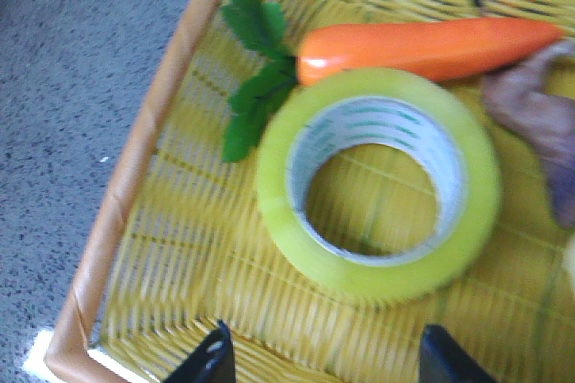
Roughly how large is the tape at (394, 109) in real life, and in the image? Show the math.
Actual span ≈ 11.4 cm
Opposite edges: (325, 79), (431, 290)
Span in pixels = √((431 - 325)² + (290 - 79)²) = 236 px
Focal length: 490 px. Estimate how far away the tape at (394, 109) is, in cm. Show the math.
Depth = focal length × actual span / span in pixels = 490 × 11.4 / 236 = 23.7 cm
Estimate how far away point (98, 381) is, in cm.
20.1
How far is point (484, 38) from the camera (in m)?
0.257
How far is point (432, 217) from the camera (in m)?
0.272
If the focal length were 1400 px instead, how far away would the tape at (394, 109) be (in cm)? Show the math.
Depth = focal length × actual span / span in pixels = 1400 × 11.4 / 236 = 67.6 cm
